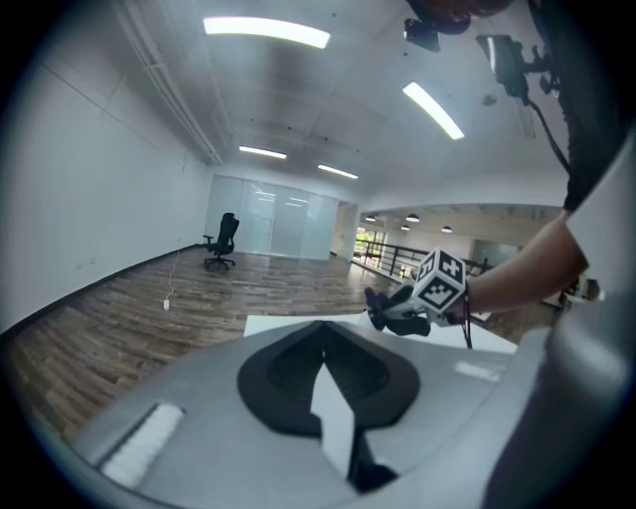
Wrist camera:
> From where the camera stands, is the spot at pixel [274, 317] or the spot at pixel [353, 198] closer?
the spot at pixel [274, 317]
> What's the difference between how far the spot at pixel [322, 206] is and how far the spot at pixel [364, 140] is from the camera? Use meters.
1.58 m
> Not the pixel distance, the real one: how far is the spot at pixel [322, 206] from the spot at pixel [400, 243]? Use meters.
2.81 m
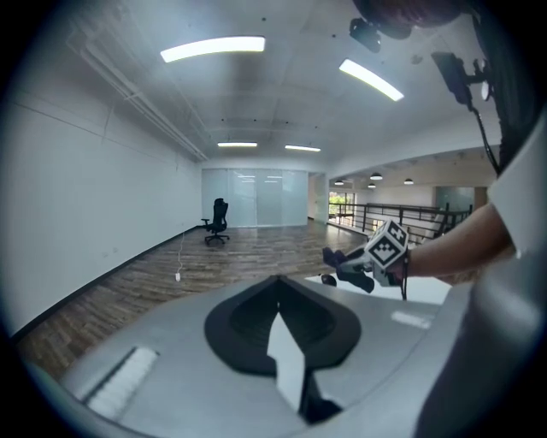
> From where the camera stands, is the spot at pixel [156, 192] or the spot at pixel [258, 195] closer?
the spot at pixel [156, 192]
> What's the difference between how far the spot at pixel [367, 158] is and how far the spot at pixel [167, 188] is from the camera? Use meters.
0.43 m
> Not the pixel distance, the real one: how far is the spot at pixel [167, 188] from the spot at pixel [156, 192]? Use meters.
0.39 m
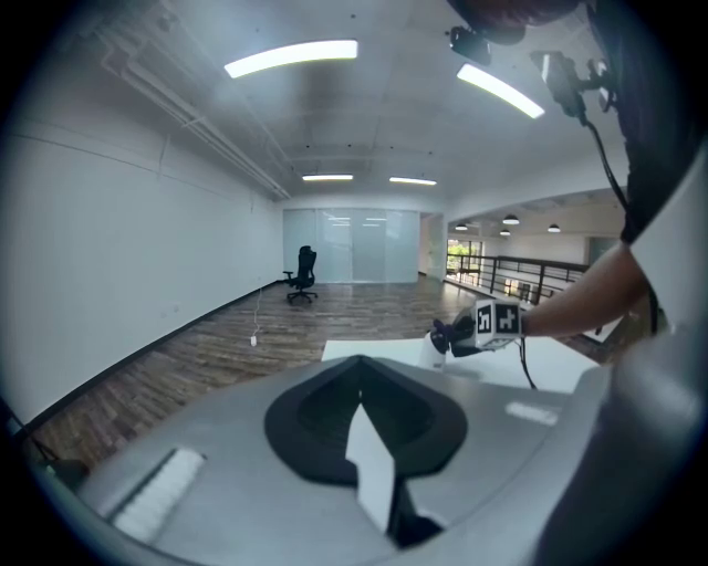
> From where the camera stands, is the spot at pixel [339, 336] or the spot at pixel [352, 270] closer?
the spot at pixel [339, 336]
> What's the difference between how far the spot at pixel [464, 296] is and how far the spot at pixel [281, 336] is from the camera? Use meters.
1.50 m
> Not the pixel distance, the real one: how far is the spot at pixel [339, 336] from the spot at pixel [281, 336]? Use meters.
0.70 m
